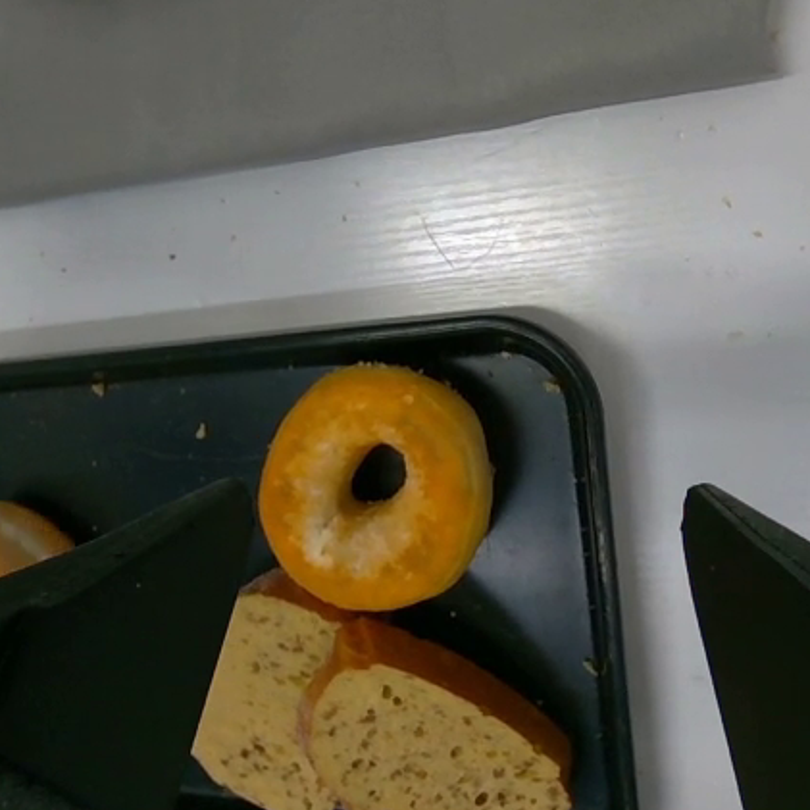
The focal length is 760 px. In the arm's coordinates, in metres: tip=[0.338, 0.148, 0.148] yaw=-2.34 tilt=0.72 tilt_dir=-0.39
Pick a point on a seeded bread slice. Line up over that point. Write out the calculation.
Seeded bread slice: pixel (422, 743)
Where the gripper would land: (579, 395)
Error right in the picture ≈ -0.054 m
Error up in the picture ≈ -0.134 m
Picture right, in the arm's axes = (cos(yaw), sin(yaw)) = (cos(-2.34), sin(-2.34)) = (-0.696, -0.718)
Picture up, in the arm's axes = (-sin(yaw), cos(yaw)) = (0.718, -0.696)
Move = error right × picture right + error up × picture up = -0.054 × (-0.696, -0.718) + (-0.134) × (0.718, -0.696) = (-0.059, 0.132) m
New position = tip + move = (0.338, 0.148) + (-0.059, 0.132) = (0.279, 0.280) m
Length of the move = √((-0.059)² + 0.132²) = 0.145 m
Lined up already (within 0.02 m)? 0.145 ≥ 0.02, so no
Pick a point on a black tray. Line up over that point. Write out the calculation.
Black tray: pixel (93, 437)
Where the gripper would land: (579, 395)
Error right in the picture ≈ -0.225 m
Error up in the picture ≈ -0.037 m
Picture right, in the arm's axes = (cos(yaw), sin(yaw)) = (cos(-2.34), sin(-2.34)) = (-0.696, -0.718)
Picture up, in the arm's axes = (-sin(yaw), cos(yaw)) = (0.718, -0.696)
Move = error right × picture right + error up × picture up = -0.225 × (-0.696, -0.718) + (-0.037) × (0.718, -0.696) = (0.130, 0.187) m
New position = tip + move = (0.338, 0.148) + (0.130, 0.187) = (0.468, 0.335) m
Length of the move = √(0.130² + 0.187²) = 0.228 m
Lined up already (within 0.02 m)? 0.228 ≥ 0.02, so no
